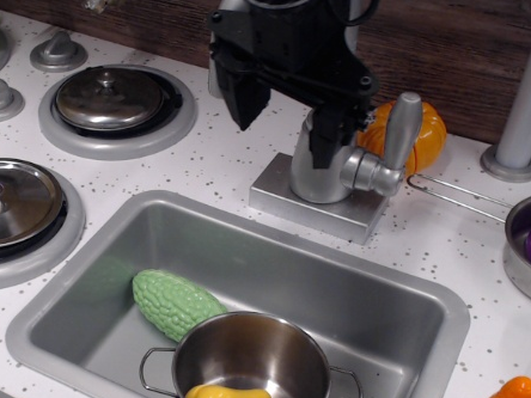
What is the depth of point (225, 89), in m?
0.40
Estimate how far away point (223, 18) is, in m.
0.38
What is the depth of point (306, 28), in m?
0.34
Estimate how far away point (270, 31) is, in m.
0.34
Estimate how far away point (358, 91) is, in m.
0.34
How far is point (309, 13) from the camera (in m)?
0.33
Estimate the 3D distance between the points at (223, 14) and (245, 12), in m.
0.01
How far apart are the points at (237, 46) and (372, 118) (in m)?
0.08
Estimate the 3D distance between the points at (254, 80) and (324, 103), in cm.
5.8
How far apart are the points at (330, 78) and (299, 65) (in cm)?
1.6
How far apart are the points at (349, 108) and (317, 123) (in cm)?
1.8
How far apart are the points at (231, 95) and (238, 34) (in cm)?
3.9
